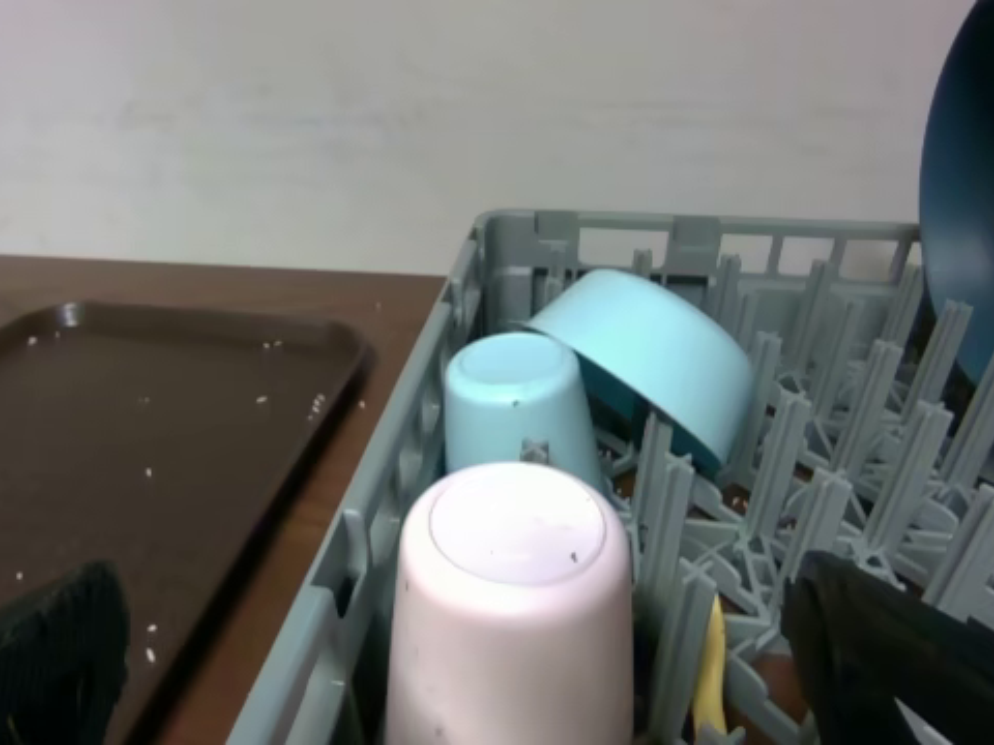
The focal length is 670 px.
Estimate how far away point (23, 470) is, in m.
0.392
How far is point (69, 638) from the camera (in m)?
0.082
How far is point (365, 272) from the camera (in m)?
0.642
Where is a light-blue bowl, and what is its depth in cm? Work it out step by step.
Position in the image: (636, 330)
Edge pixels: (574, 285), (739, 420)
Span in the image = √((739 - 574)² + (420 - 285)²) = 213 px
Real span ≈ 9.7 cm
Distance from the camera = focal length × real span / span in the image = 670 × 9.7 / 213 = 30.5 cm
